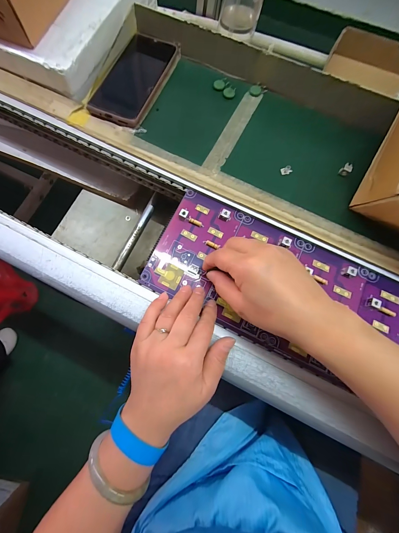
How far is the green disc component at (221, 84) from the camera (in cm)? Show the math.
Edge pixels: (212, 84), (228, 84)
True span parallel to the image plane ≈ 2.3 cm
Span in pixels = 228 − 212 = 16 px
Focal length ≈ 240 px
Distance = focal length × true span / span in pixels = 240 × 2.3 / 16 = 34.5 cm
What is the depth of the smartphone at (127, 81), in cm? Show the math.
Edge pixels: (158, 40), (109, 121)
True span parallel to the image plane ≈ 13.8 cm
Span in pixels = √((158 − 109)² + (121 − 40)²) = 95 px
Distance = focal length × true span / span in pixels = 240 × 13.8 / 95 = 34.9 cm
